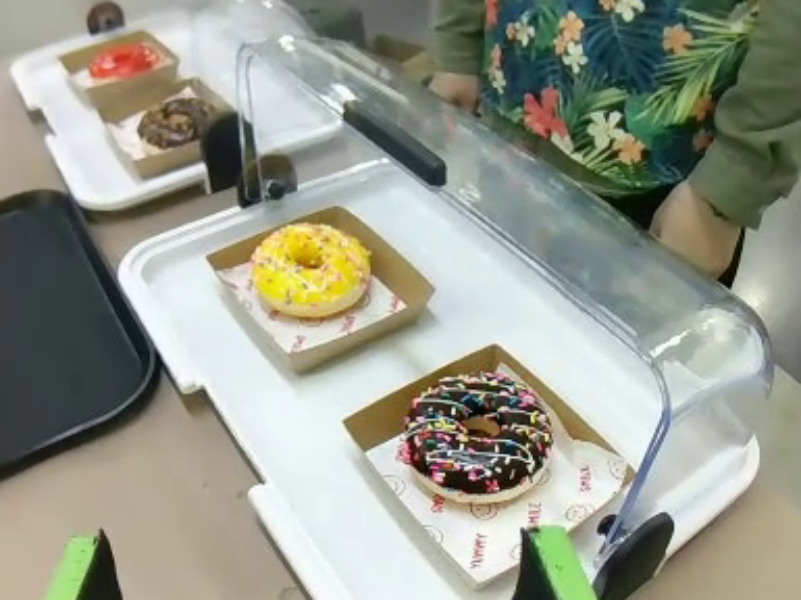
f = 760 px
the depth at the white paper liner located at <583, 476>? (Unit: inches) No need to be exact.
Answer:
17
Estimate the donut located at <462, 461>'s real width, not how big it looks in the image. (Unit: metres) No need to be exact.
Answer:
0.09
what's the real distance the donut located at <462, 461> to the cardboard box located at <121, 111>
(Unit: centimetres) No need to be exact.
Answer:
63
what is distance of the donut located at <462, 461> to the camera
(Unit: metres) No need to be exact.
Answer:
0.44
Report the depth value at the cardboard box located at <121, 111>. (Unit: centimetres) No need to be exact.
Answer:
85
